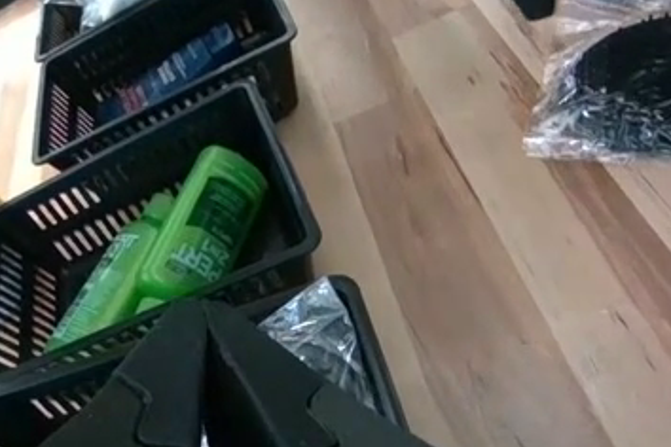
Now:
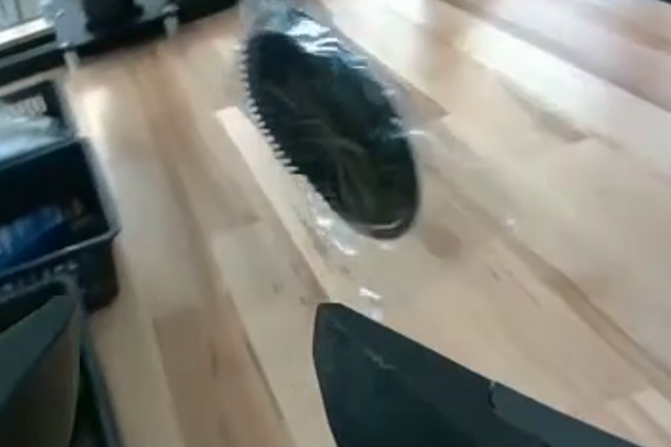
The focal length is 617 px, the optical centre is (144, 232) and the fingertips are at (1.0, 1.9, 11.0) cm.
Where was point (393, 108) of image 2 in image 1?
out of view
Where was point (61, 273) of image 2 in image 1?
[239, 81]
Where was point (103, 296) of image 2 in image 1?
[283, 106]
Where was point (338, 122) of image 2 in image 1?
out of view
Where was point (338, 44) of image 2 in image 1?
out of view
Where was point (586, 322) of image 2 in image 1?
out of view
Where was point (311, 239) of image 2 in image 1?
[513, 20]
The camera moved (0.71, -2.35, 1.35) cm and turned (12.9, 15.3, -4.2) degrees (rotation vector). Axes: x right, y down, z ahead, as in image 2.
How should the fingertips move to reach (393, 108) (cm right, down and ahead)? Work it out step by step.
In image 1: out of view, so can't triangulate
Depth by eye ~ 17.3 cm
Right of the camera = (x - centre x) * depth / focal length = (393 - 144) * 17.3 / 617 = 7.0 cm
Down from the camera = (y - centre y) * depth / focal length = (108 - 232) * 17.3 / 617 = -3.5 cm
Offset = (right, down, depth) - fingertips = (7.0, -3.5, 17.3) - (1.0, 1.9, 11.0) = (6.0, -5.4, 6.3) cm
Between the fingers? no
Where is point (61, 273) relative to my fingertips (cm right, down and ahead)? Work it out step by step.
In image 1: (239, 81)
Lens distortion: small
With the camera's turn undone = (239, 81) rotated by (-12.9, -15.3, 4.2) degrees = (78, 225)
Shift in y = 225 - 273 = -48 px
Pixels from centre = 225 - 232 = -7 px
Depth = (focal length * move down - pixels from centre * move ahead) / shift = (617 * (-2.35) - (-7) * 1.35) / (-48) = (-1449.95 - (-9.45)) / (-48) = -1440.5 / (-48) = 30.0 cm
Right of the camera = (x - centre x) * depth / focal length = (61 - 144) * 30.0 / 617 = -4.0 cm
Down from the camera = (y - centre y) * depth / focal length = (273 - 232) * 30.0 / 617 = 2.0 cm
Offset = (right, down, depth) - fingertips = (-4.0, 2.0, 30.0) - (1.0, 1.9, 11.0) = (-5.0, 0.1, 19.0) cm
Between the fingers? no
